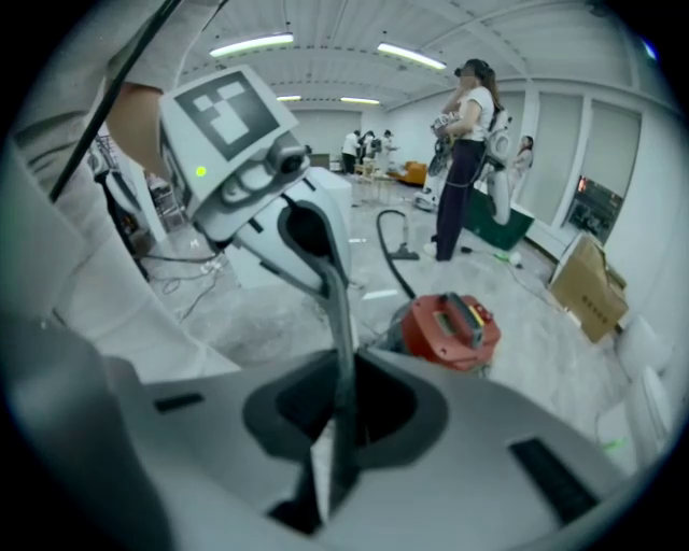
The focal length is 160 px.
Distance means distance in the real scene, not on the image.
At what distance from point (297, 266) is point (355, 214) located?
2.096 metres

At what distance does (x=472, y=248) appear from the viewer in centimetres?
151.1

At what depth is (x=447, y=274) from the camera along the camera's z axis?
1.144 metres

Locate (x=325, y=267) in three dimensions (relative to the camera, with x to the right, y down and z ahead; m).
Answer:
(-0.021, -0.003, 0.141)

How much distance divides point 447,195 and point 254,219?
1.354 metres

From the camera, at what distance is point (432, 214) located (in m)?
2.256

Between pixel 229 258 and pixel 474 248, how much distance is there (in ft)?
7.167

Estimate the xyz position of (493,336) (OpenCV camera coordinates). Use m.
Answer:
(0.355, 0.161, 0.305)

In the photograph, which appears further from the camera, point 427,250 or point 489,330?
point 427,250

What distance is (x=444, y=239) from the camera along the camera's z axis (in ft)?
3.858

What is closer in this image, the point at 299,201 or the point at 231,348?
the point at 299,201

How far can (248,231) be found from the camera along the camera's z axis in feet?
0.346

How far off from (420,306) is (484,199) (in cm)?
201.4

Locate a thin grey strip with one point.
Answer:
[341,366]

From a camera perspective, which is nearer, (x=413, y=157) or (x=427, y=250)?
(x=427, y=250)

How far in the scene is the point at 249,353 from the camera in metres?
0.650

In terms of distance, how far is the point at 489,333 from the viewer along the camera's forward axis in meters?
0.311

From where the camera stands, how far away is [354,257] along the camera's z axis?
129.1cm
